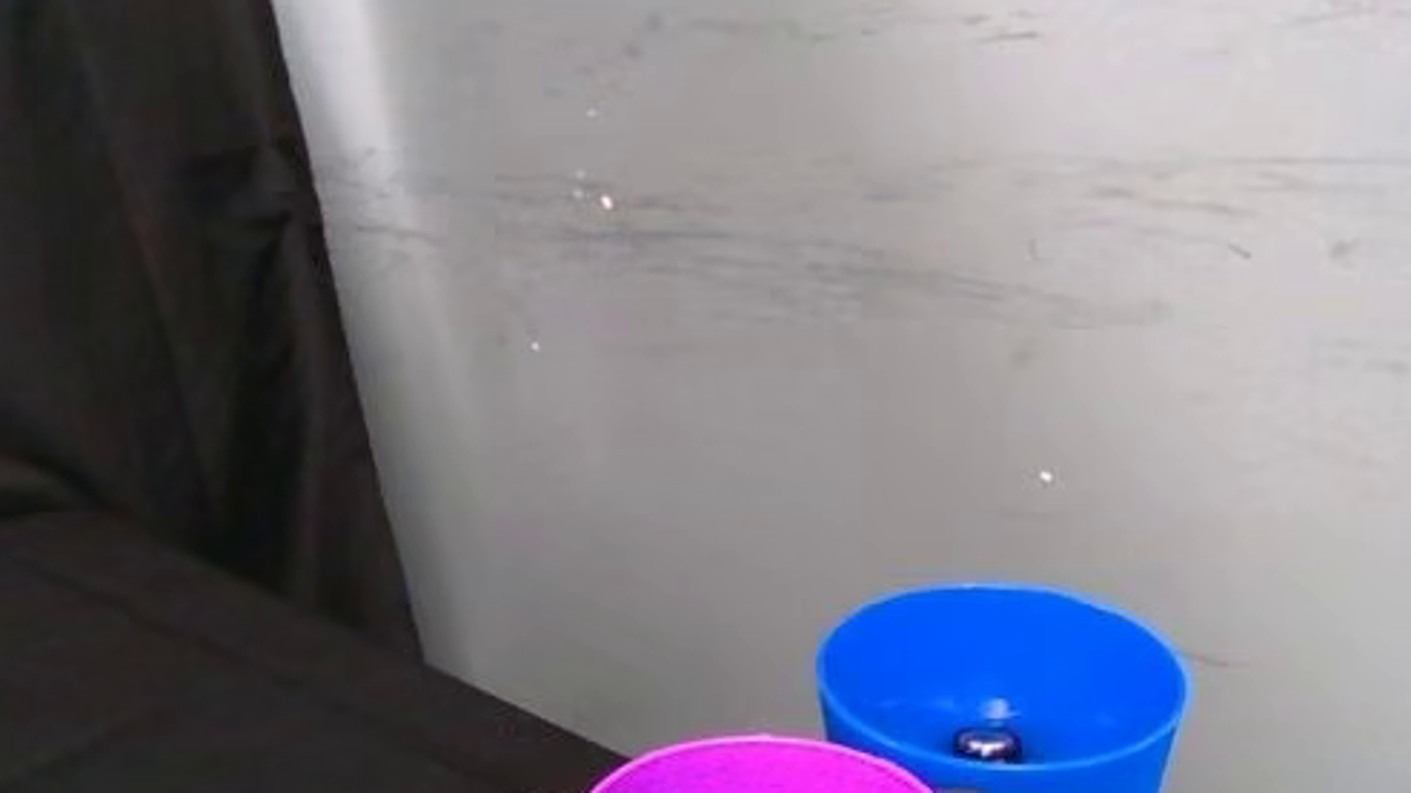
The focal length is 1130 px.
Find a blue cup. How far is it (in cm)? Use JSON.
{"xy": [923, 668], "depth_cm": 22.7}
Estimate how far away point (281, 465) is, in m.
0.884
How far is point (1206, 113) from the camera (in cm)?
53.0
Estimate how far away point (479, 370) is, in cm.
93.0
